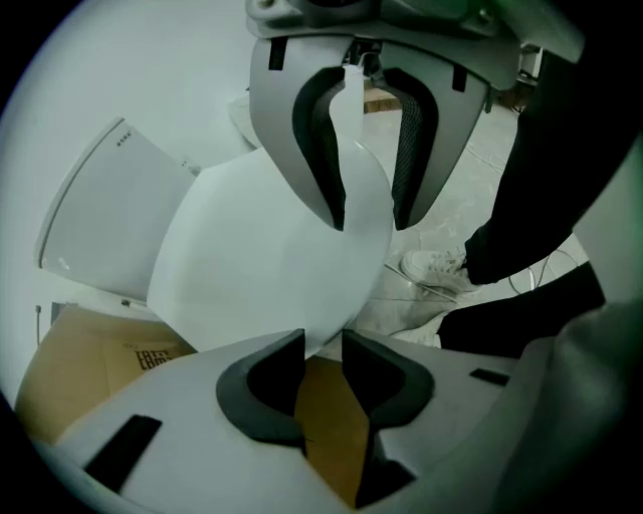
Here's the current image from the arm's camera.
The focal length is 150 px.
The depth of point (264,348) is 0.07 meters.
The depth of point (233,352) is 0.06 meters.
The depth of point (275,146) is 0.06 meters.
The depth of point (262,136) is 0.06 meters.
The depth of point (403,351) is 0.07 meters.
